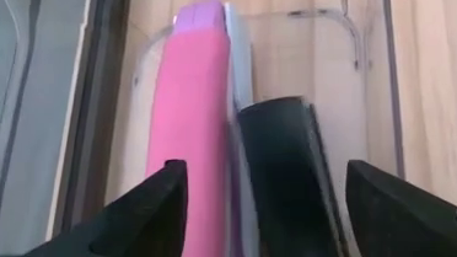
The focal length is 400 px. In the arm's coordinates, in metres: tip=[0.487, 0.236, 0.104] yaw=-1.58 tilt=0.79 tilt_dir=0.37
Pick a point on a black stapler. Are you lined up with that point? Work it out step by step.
Black stapler: at (286, 193)
Where the gripper would land if lowered vertically: (306, 205)
Error right in the picture ≈ -0.007 m
Error up in the picture ≈ 0.005 m
Picture right, in the arm's axes = (cos(yaw), sin(yaw)) = (cos(-1.58), sin(-1.58)) = (-0.009, -1.000)
Picture up, in the arm's axes = (-sin(yaw), cos(yaw)) = (1.000, -0.009)
Move = error right · picture right + error up · picture up = -0.007 · (-0.009, -1.000) + 0.005 · (1.000, -0.009) = (0.005, 0.007) m
New position = tip + move = (0.487, 0.236) + (0.005, 0.007) = (0.492, 0.243) m
Distance to move = √(0.005² + 0.007²) = 0.009 m
Lined up (within 0.02 m)? 0.009 < 0.02, so yes
